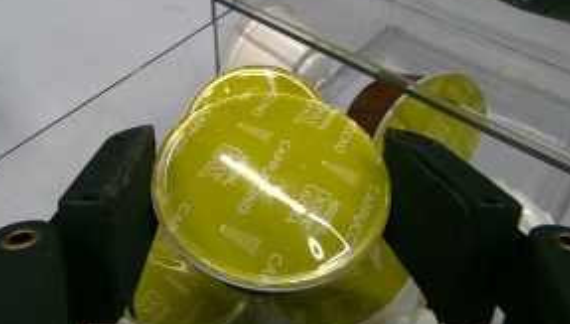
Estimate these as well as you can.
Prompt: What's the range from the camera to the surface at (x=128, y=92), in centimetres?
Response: Roughly 14.2 cm from the viewpoint.

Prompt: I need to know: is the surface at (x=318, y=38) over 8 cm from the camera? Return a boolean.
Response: true

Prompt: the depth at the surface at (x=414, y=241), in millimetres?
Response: About 88 mm.

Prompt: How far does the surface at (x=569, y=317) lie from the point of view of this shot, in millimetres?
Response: Around 58 mm.

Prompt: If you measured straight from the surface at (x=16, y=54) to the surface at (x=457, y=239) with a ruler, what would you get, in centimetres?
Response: 33.3 cm or so.

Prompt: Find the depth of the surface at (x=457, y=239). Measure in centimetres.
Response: Estimated at 7.5 cm.

